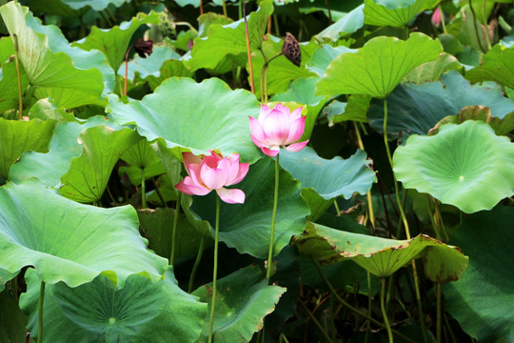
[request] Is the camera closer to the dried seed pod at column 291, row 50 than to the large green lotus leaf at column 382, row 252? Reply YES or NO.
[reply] NO
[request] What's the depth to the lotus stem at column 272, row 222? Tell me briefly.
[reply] Close to 7.6 ft.
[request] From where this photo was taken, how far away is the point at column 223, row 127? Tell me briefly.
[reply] 8.2 ft or so.
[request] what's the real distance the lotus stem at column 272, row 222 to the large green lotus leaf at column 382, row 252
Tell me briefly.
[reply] approx 0.9 ft
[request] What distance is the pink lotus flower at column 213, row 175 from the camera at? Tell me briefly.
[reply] 7.4 ft.
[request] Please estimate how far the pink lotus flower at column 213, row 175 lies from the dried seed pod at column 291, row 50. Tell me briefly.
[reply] roughly 2.0 ft
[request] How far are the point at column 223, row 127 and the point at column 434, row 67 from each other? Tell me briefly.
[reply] approx 2.9 ft
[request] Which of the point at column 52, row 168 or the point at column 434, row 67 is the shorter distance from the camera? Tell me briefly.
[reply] The point at column 52, row 168 is in front.
